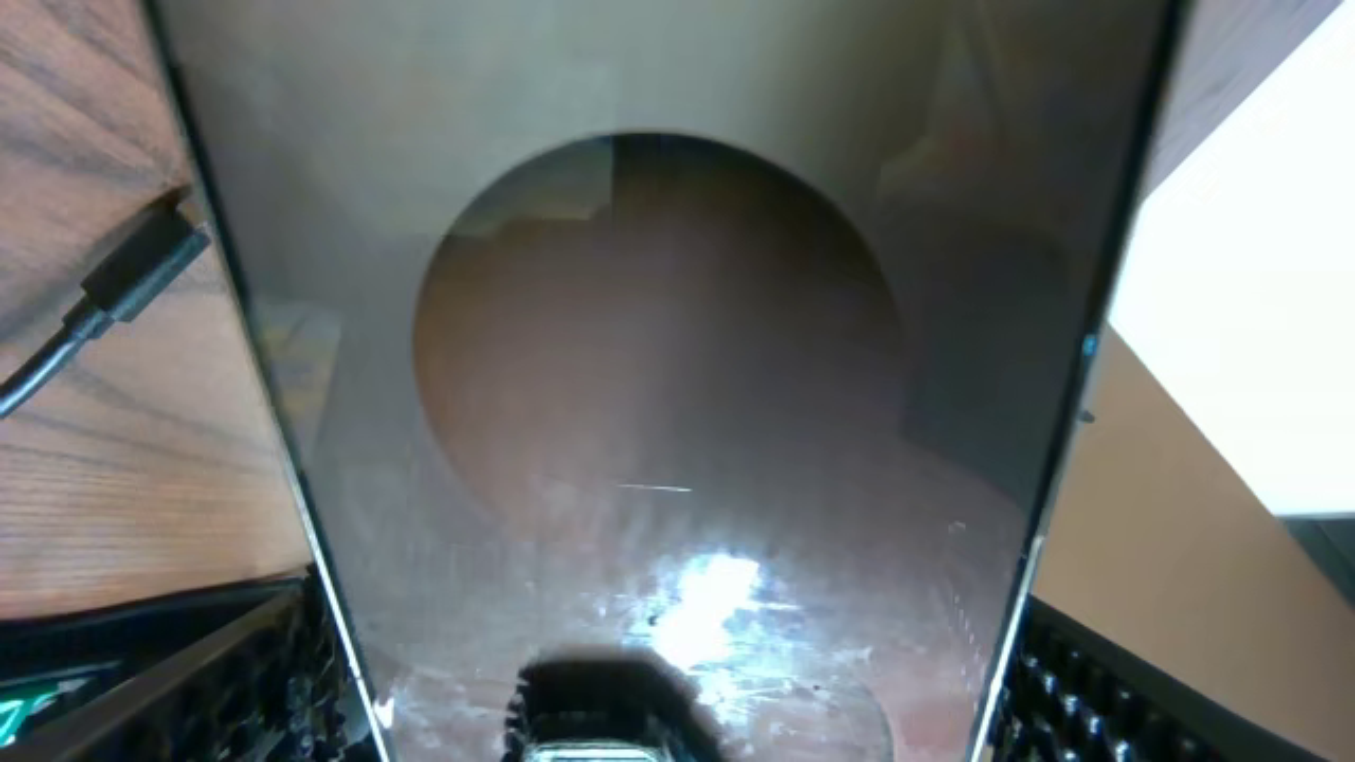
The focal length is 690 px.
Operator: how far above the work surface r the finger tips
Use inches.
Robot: 4.7
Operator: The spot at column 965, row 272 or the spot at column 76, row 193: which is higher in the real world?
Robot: spot at column 965, row 272
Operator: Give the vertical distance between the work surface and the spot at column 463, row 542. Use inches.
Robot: 4.0
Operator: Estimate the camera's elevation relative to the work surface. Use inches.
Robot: 4.7
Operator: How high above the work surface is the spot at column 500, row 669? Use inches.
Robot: 4.5
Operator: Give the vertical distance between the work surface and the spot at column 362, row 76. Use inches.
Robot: 2.9
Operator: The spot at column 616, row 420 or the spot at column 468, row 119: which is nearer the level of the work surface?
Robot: spot at column 468, row 119
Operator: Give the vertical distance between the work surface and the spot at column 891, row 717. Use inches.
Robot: 5.5
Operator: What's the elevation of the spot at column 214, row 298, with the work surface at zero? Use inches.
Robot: 0.0
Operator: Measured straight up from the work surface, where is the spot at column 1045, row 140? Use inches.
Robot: 4.0
